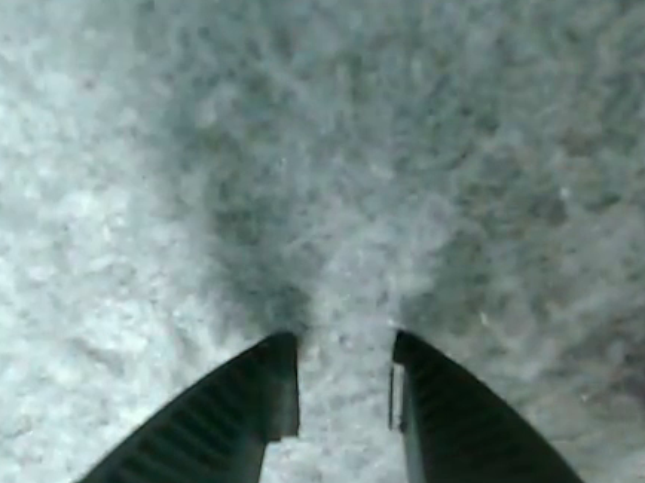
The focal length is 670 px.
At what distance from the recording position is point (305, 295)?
11.1 centimetres

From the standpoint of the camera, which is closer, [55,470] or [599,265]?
[599,265]

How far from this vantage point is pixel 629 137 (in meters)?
0.092

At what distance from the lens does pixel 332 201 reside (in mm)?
98

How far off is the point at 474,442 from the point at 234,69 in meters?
0.059

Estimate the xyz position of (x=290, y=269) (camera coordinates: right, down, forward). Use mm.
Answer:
(-5, 5, 107)

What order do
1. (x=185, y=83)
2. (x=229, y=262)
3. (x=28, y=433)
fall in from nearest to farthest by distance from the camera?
1. (x=185, y=83)
2. (x=229, y=262)
3. (x=28, y=433)

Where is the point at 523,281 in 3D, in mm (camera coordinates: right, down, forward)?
(33, 7, 111)

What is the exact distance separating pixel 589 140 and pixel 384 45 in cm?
3.3

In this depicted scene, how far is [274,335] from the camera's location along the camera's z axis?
11.7 cm

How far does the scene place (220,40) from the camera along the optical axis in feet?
0.266

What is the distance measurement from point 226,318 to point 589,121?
6.5 cm

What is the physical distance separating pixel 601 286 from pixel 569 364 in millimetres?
21

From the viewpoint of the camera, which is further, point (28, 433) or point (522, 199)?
point (28, 433)

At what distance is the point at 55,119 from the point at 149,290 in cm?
3.3

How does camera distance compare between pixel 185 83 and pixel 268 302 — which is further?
pixel 268 302

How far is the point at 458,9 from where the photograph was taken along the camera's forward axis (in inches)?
3.13

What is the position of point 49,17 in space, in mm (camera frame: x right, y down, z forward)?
(-32, -26, 79)

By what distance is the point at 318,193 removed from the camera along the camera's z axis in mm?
97

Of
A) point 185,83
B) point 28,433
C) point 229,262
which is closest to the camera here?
point 185,83

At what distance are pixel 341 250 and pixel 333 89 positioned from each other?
2.8cm

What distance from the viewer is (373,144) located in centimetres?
9.2

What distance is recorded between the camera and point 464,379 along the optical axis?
0.344ft
